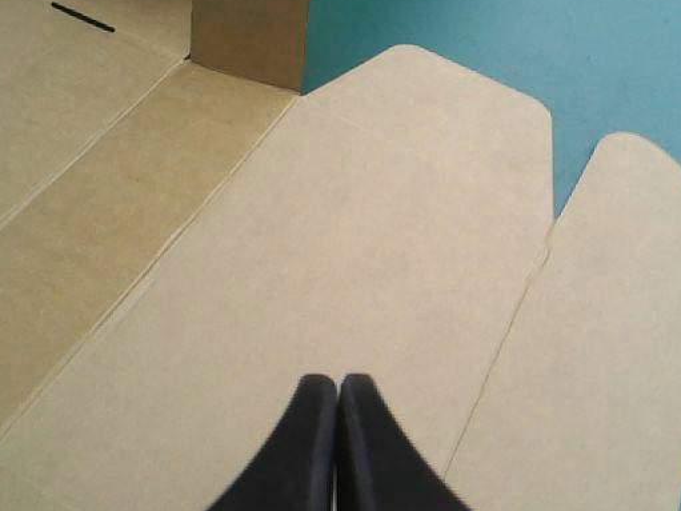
[request] Give the depth of pixel (x=429, y=202) relative to the camera.
[reply] 40.8 cm.
[request] how far away is pixel (x=9, y=358) from the camera in this shot
[reply] 32.9 cm.
[request] If you measured from the camera, would pixel (x=536, y=255) or pixel (x=619, y=75) be closer?
[reply] Pixel (x=536, y=255).
[request] Depth to pixel (x=68, y=384), please.
[reply] 32.3 cm.
